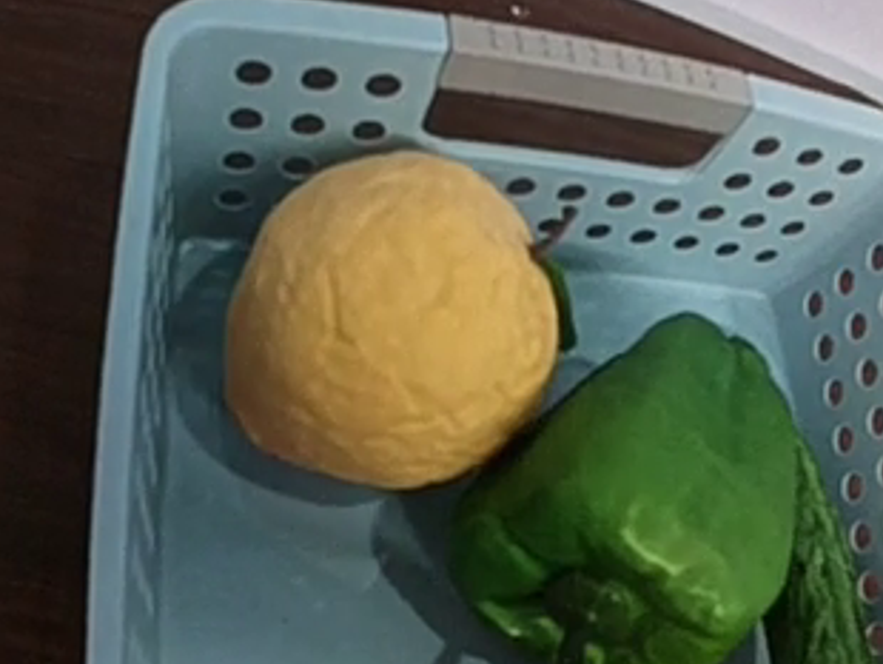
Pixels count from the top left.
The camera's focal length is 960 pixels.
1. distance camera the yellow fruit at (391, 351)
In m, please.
I'd estimate 0.190 m.
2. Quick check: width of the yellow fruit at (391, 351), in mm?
Maybe 68 mm.
